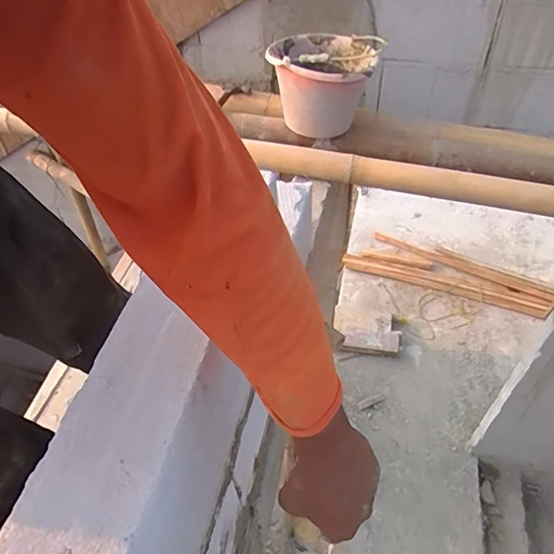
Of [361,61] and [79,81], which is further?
[361,61]

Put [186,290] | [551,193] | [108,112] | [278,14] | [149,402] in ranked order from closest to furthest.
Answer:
[108,112] < [186,290] < [149,402] < [551,193] < [278,14]

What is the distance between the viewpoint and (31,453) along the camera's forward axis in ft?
2.26

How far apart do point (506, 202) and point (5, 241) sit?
108.9cm

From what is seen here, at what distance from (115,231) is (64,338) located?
393 mm

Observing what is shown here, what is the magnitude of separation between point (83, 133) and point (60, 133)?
1.1 centimetres

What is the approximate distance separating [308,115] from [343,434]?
1024 millimetres

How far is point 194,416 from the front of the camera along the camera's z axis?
1.332ft

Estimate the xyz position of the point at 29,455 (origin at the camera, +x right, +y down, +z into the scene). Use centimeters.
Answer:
(-36.6, 26.5, 68.3)

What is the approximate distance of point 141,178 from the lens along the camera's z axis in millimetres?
252

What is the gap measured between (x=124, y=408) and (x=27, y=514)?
96mm

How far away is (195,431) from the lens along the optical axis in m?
0.41

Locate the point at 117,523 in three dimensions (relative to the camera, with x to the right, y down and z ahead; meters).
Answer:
(-0.112, 0.173, 0.324)

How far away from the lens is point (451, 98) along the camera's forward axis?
1380 millimetres

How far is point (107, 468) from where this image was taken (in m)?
0.35

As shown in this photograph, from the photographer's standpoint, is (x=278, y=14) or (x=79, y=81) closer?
(x=79, y=81)

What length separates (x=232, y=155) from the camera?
287mm

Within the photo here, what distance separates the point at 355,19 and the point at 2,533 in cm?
146.1

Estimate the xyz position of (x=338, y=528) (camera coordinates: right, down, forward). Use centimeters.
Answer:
(5.2, 21.4, 39.2)

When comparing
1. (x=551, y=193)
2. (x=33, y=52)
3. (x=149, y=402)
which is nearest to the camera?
(x=33, y=52)

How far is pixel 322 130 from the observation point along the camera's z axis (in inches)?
50.31

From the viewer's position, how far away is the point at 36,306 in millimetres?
586

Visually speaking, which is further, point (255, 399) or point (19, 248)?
point (255, 399)
